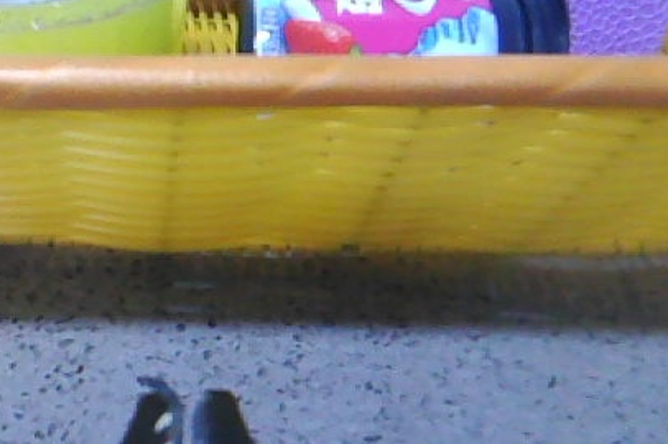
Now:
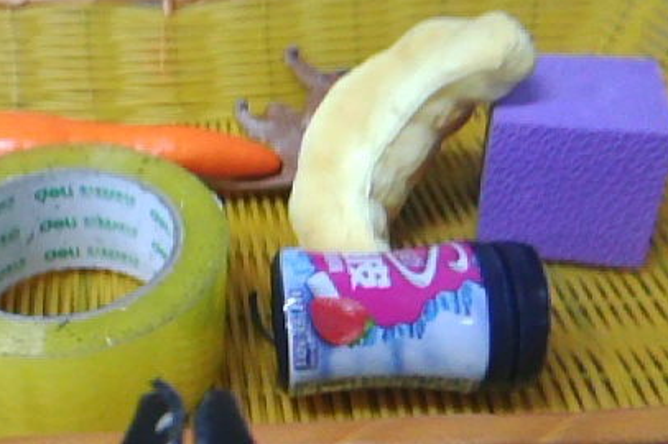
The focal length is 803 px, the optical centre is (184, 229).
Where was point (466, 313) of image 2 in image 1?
[471, 41]
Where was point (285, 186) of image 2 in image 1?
out of view
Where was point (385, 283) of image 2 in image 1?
[377, 10]
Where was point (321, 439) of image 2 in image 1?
[304, 73]
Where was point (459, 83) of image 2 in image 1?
out of view
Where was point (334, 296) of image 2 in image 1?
[316, 20]
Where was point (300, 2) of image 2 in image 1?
out of view
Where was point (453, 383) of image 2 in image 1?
hidden
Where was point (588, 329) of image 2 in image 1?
hidden
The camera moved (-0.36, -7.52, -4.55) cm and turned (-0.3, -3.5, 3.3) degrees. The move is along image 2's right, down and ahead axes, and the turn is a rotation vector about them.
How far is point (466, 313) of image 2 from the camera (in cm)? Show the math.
In image 1: (471, 41)
Lens distortion: small
Without the rotation = (471, 41) rotated by (0.3, 3.5, -3.3) degrees = (516, 14)
Shift in y = 14 − 313 = -299 px
Pixels from centre = 14 − 229 = -215 px
Depth = (focal length × move down − pixels from centre × move ahead) / shift = (803 × (-7.52) − (-215) × (-4.55)) / (-299) = (-6038.56 − 978.25) / (-299) = -7016.81 / (-299) = 23.5 cm
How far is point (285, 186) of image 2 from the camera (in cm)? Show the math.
In image 1: out of view, so can't triangulate
Depth by eye ≈ 35.4 cm
